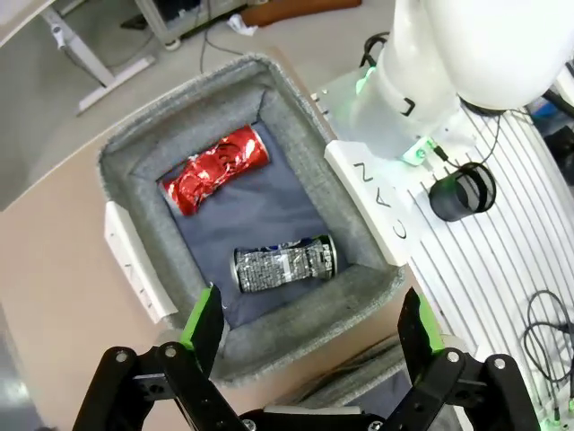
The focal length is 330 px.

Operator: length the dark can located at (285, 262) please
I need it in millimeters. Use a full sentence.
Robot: Lengthwise, the dark can located at (285, 262) comes in at around 116 millimetres.
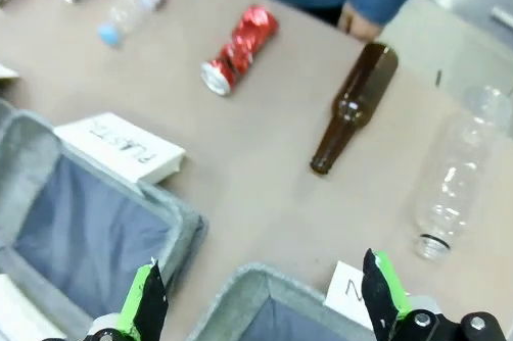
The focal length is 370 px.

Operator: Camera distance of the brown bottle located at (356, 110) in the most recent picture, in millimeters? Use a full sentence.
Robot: Along the camera's viewing axis, the brown bottle located at (356, 110) in the most recent picture is 432 millimetres out.
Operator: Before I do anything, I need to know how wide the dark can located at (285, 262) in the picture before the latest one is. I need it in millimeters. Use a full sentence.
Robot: The dark can located at (285, 262) in the picture before the latest one is approximately 39 millimetres in width.
